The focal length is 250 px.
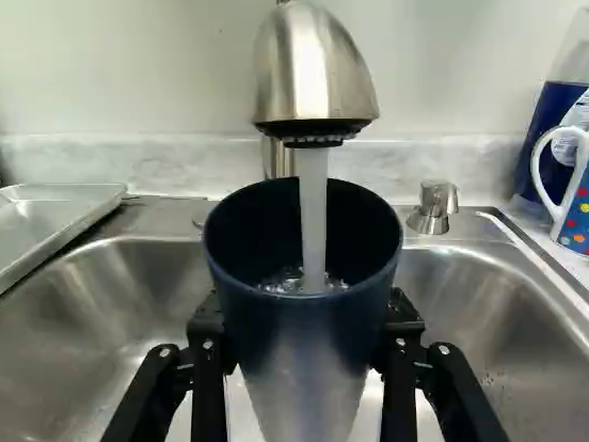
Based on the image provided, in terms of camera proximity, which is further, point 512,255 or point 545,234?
point 545,234

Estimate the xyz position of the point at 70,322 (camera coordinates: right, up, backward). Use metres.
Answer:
(-0.265, -0.121, -0.301)

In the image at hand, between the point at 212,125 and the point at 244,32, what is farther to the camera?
the point at 212,125

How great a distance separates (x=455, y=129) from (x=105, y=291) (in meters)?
0.544

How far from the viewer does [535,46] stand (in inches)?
12.57

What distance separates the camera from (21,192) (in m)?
0.436

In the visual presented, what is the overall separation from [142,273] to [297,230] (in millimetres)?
311

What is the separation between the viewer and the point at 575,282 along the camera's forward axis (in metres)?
0.245

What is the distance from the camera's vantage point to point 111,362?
356 millimetres

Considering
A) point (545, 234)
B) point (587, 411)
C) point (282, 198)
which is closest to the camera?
point (282, 198)

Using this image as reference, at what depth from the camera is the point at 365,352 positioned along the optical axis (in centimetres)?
9.6

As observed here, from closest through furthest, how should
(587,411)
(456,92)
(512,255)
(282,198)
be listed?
(282,198), (587,411), (512,255), (456,92)

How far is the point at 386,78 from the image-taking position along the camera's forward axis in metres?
0.356

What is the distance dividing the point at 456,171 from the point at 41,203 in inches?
26.39

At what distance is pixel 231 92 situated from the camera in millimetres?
385

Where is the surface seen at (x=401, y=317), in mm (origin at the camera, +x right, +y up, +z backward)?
(52, -47, -121)

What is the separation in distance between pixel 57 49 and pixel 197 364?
1.653ft

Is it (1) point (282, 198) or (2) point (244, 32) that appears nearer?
(1) point (282, 198)

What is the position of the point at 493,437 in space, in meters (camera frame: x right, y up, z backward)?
(0.067, -0.073, -0.078)

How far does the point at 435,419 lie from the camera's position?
12.36 inches

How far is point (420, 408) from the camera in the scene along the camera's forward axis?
32.7cm

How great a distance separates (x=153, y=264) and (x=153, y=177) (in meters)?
0.160

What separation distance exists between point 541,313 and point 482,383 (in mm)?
125
